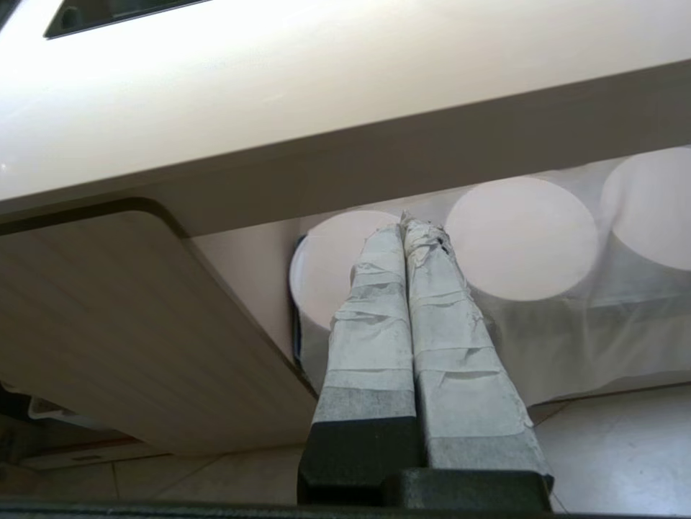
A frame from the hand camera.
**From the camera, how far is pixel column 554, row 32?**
About 0.371 meters

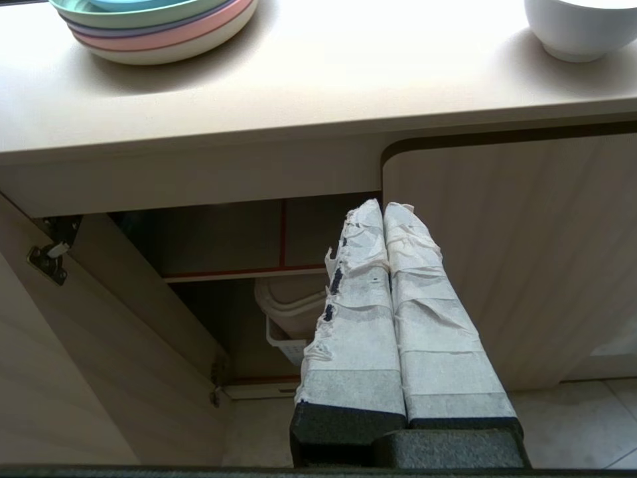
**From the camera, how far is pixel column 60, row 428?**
About 0.551 meters

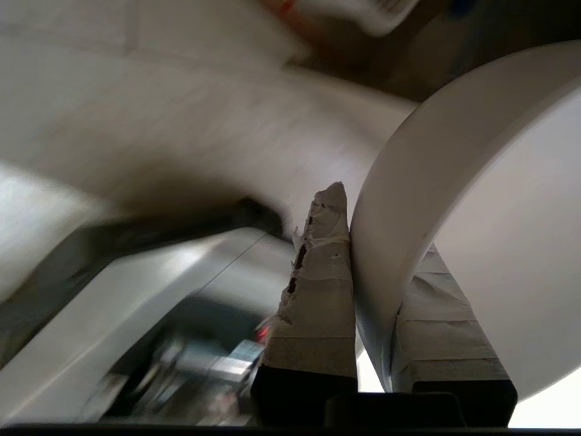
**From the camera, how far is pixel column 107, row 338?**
About 0.451 meters

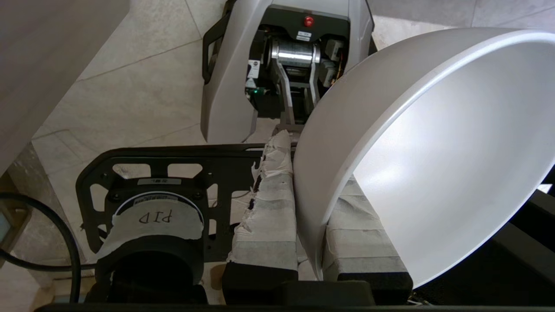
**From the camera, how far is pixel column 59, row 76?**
About 0.476 meters

